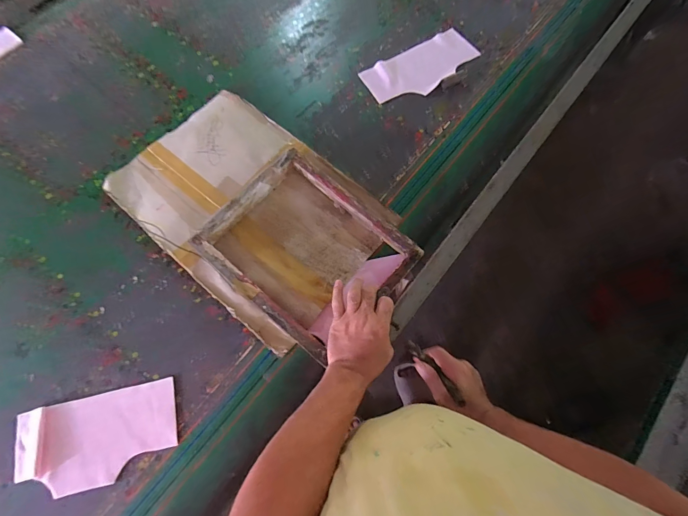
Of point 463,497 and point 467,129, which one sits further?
point 467,129

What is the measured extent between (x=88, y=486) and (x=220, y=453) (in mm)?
206

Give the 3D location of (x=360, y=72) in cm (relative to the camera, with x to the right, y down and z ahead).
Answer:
(3.8, -43.6, 79.8)

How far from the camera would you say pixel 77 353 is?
23.30 inches

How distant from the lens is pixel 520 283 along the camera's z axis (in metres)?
1.435

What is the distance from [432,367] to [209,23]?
0.965m

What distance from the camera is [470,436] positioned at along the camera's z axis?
364mm

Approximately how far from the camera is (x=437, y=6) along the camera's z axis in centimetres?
87.6

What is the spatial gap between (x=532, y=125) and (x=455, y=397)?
0.588 metres

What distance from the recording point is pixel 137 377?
582 mm

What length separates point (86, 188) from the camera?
70.8 centimetres

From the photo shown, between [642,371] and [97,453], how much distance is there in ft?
5.449

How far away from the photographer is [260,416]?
549mm

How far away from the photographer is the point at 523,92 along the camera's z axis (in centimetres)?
76.0

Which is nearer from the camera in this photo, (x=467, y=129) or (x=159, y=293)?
(x=159, y=293)

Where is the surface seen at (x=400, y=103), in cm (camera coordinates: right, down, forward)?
(12.8, -34.8, 76.3)

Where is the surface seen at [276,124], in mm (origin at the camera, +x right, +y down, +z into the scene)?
(-144, -284, 723)

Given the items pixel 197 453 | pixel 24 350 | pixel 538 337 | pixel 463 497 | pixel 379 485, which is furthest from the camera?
pixel 538 337

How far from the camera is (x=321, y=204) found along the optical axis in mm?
671

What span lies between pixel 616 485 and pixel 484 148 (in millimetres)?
587

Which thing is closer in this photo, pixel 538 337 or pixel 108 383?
pixel 108 383

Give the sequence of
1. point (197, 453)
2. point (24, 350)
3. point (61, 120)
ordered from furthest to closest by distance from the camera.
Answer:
1. point (61, 120)
2. point (24, 350)
3. point (197, 453)

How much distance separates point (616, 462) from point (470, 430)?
211mm
